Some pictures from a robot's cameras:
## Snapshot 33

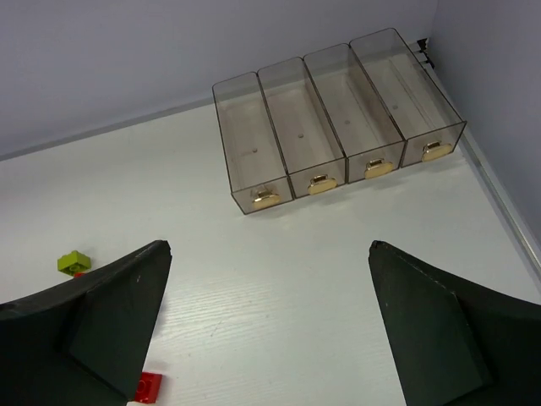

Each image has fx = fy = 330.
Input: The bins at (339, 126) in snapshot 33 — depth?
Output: approximately 536 mm
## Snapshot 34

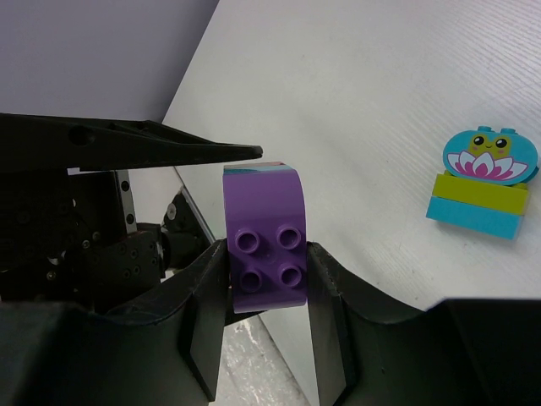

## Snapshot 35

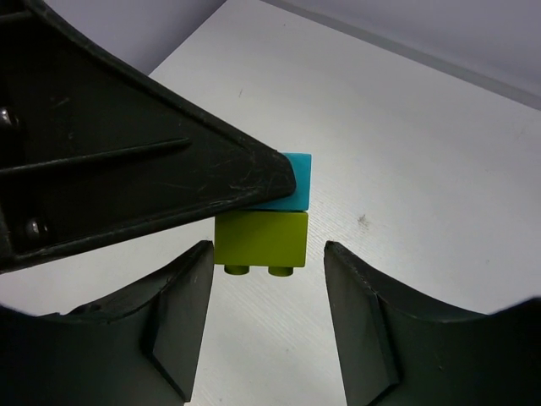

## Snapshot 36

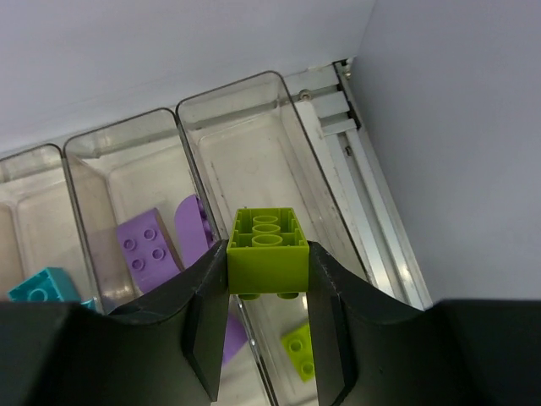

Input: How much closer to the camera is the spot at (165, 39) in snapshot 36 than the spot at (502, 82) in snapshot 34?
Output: 39 mm
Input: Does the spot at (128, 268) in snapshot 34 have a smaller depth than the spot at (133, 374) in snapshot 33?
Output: no
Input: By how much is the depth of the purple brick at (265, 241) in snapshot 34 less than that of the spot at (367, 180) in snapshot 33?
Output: 348 mm
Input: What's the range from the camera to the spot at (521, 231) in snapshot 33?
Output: approximately 410 mm
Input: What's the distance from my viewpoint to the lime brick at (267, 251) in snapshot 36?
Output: approximately 124 mm
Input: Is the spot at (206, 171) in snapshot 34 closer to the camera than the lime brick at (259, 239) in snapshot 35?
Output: no
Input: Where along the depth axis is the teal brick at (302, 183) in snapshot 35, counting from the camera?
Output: approximately 111 mm
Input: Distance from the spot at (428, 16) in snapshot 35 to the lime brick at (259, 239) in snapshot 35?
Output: approximately 508 mm
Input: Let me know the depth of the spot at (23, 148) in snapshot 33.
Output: approximately 683 mm
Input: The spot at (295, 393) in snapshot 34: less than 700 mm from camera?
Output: yes
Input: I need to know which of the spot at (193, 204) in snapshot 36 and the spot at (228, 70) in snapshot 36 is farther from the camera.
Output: the spot at (228, 70) in snapshot 36
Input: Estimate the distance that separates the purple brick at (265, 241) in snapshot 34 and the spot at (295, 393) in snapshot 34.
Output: approximately 356 mm
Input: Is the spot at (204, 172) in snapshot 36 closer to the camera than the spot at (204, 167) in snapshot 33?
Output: yes
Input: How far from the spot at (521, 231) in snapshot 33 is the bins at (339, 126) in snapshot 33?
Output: approximately 285 mm
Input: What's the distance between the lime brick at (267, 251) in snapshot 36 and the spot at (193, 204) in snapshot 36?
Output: approximately 126 mm
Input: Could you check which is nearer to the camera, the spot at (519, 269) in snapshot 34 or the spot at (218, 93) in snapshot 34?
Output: the spot at (519, 269) in snapshot 34
